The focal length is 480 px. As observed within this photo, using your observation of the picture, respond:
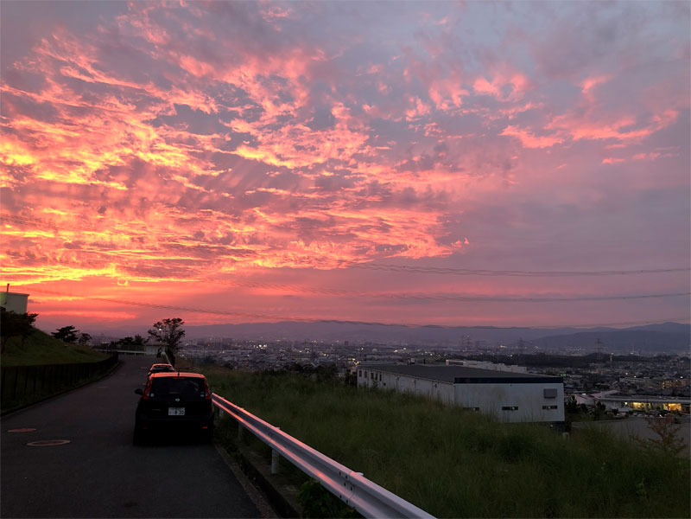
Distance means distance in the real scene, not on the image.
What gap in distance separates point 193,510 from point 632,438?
24.4 ft

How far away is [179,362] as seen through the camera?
64000mm

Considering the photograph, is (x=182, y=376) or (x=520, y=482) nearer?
(x=520, y=482)

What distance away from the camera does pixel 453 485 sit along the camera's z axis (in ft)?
19.7

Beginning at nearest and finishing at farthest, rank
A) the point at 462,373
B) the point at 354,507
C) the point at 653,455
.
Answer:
1. the point at 354,507
2. the point at 653,455
3. the point at 462,373

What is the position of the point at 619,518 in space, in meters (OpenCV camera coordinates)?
(3.19, 3.01, 5.60)

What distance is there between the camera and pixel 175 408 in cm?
1159

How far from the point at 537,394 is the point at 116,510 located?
194 ft

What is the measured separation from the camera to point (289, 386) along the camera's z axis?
2164 centimetres

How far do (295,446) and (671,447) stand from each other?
5.92m

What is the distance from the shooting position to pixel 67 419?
15859mm

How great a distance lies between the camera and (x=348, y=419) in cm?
1194

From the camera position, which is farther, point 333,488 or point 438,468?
point 438,468

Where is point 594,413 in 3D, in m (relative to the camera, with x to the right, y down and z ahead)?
(6.02, 3.72, 11.63)

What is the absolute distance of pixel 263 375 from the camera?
1125 inches

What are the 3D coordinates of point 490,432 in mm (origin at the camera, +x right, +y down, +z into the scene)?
(2762, 3306, 9195)

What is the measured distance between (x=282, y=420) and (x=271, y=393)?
287 inches

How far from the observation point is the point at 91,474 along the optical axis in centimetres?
839

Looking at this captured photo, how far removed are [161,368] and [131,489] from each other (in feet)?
64.5

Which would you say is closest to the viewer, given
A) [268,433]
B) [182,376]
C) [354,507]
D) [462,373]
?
[354,507]

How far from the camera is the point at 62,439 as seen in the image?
1188cm

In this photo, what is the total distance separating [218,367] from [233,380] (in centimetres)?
2457

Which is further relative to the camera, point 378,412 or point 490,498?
point 378,412
